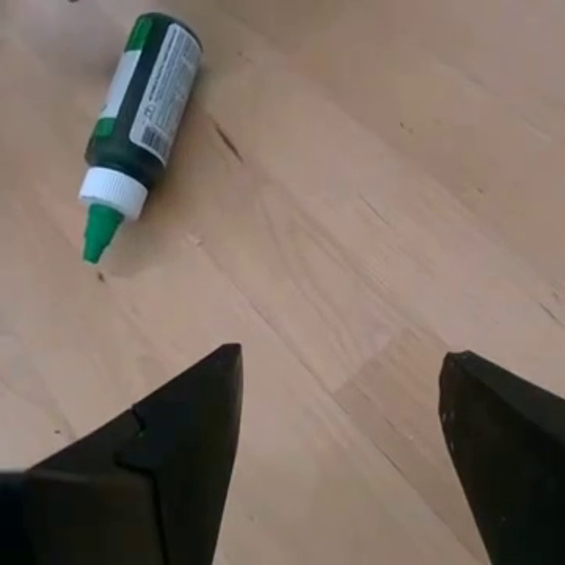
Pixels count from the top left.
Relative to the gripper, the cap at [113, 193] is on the left.
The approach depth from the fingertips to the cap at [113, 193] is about 12.2 centimetres.
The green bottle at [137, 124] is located 16.5 centimetres from the end effector's fingertips.
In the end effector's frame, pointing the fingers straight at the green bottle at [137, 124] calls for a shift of 8.2 centimetres left and 4.1 centimetres up.
